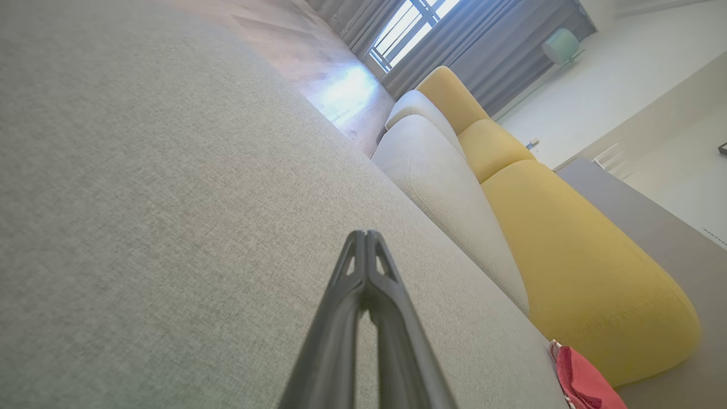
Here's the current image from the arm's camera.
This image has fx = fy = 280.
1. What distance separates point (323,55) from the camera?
around 7.2 ft
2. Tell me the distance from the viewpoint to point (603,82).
around 6.6 ft
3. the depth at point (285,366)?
around 0.5 ft
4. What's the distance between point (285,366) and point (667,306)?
around 3.1 ft
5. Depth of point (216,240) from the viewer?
around 0.5 ft
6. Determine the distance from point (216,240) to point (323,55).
around 7.9 ft
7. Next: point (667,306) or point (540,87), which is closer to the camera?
point (667,306)
